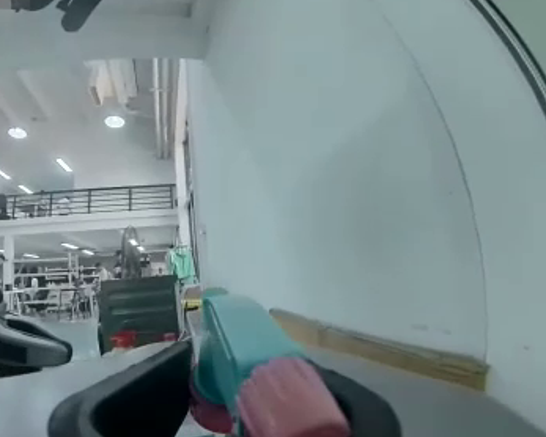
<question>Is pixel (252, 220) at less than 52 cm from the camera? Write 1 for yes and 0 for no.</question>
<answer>0</answer>
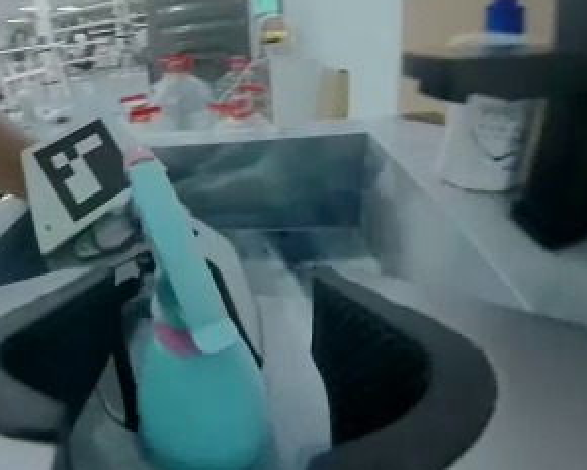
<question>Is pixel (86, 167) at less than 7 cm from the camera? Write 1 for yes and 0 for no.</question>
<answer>0</answer>
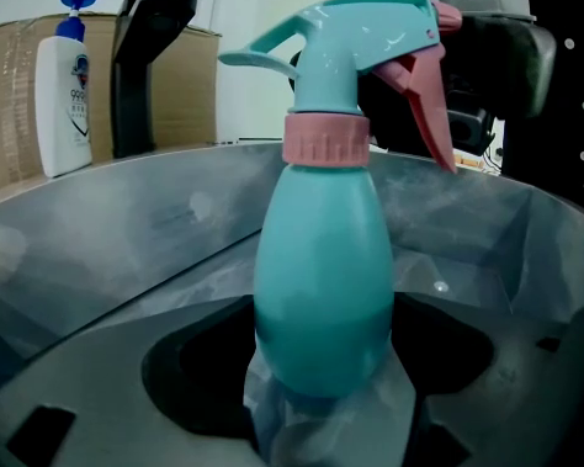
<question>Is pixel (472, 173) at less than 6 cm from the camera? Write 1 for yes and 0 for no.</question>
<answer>0</answer>
